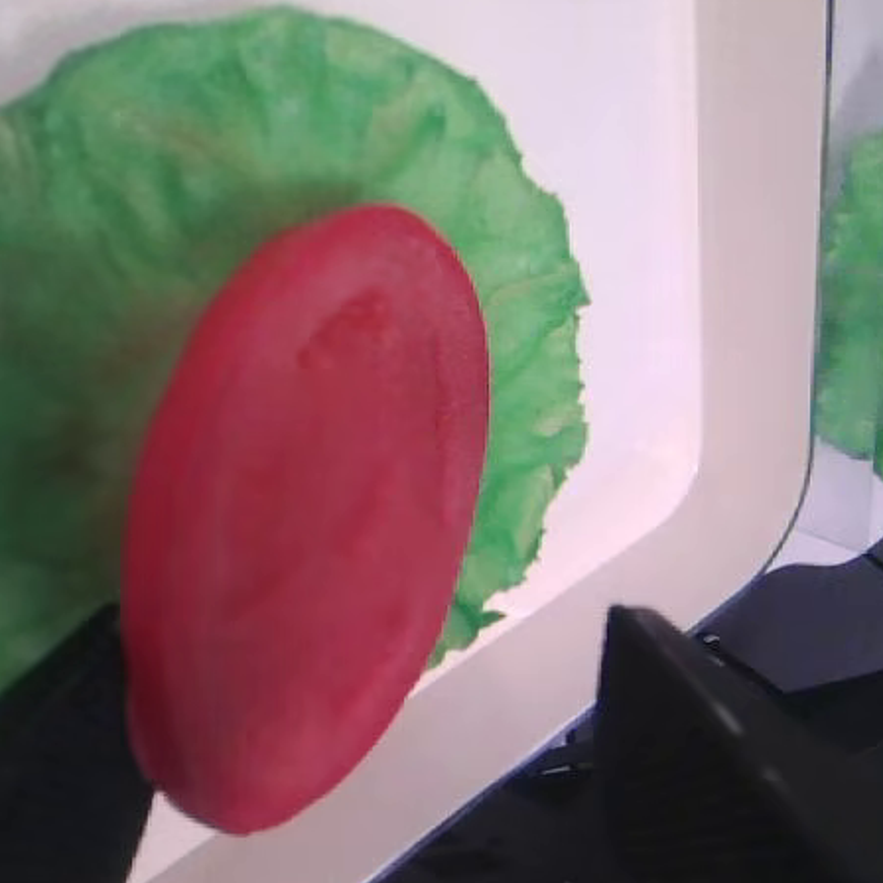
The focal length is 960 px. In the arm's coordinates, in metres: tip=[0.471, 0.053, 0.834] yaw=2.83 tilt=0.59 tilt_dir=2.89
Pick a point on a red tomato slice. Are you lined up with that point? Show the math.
Red tomato slice: pixel (304, 493)
Where the gripper would land: (348, 614)
Offset right in the picture ≈ -0.008 m
Offset up in the picture ≈ 0.021 m
Picture right, in the arm's axes = (cos(yaw), sin(yaw)) = (cos(2.83), sin(2.83)) = (-0.952, 0.307)
Picture up, in the arm's axes = (-sin(yaw), cos(yaw)) = (-0.307, -0.952)
Move = offset right × picture right + offset up × picture up = -0.008 × (-0.952, 0.307) + 0.021 × (-0.307, -0.952) = (0.001, -0.022) m
Goal = tip + move = (0.471, 0.053) + (0.001, -0.022) = (0.472, 0.031) m
Distance to move = √(0.001² + (-0.022)²) = 0.022 m
Lined up (within 0.02 m)? 0.022 ≥ 0.02, so no
